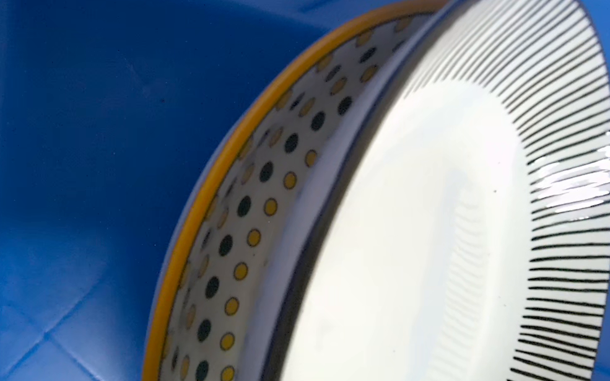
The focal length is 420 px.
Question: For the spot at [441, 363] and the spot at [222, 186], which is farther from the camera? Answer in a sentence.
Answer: The spot at [441, 363] is more distant.

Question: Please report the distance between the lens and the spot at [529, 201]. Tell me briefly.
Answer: Roughly 19.5 cm.

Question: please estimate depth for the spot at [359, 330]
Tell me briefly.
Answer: 14.6 cm from the camera.

